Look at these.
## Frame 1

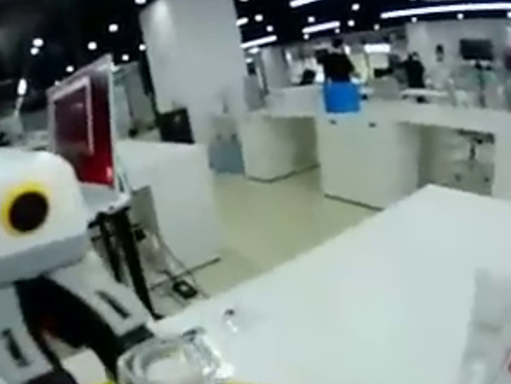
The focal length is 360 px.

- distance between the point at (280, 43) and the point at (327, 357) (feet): 17.9
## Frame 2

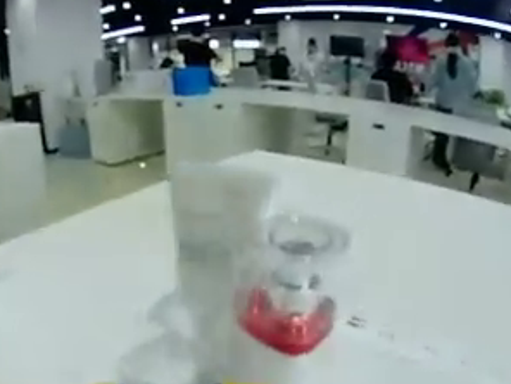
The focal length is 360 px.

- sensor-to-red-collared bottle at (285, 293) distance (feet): 0.5
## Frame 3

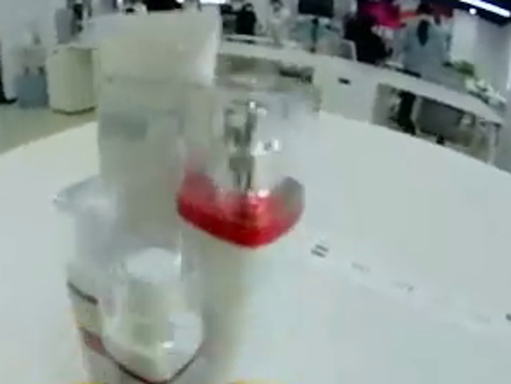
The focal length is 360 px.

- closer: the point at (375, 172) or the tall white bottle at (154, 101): tall white bottle at (154, 101)
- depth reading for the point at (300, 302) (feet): 0.8
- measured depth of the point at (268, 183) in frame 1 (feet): 12.4
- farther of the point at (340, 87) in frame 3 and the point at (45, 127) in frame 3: point at (45, 127) in frame 3
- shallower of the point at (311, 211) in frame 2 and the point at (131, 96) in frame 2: point at (311, 211) in frame 2
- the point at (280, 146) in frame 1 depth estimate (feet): 12.6
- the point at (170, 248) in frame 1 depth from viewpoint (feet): 6.7
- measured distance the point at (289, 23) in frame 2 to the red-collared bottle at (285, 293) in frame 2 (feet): 20.8
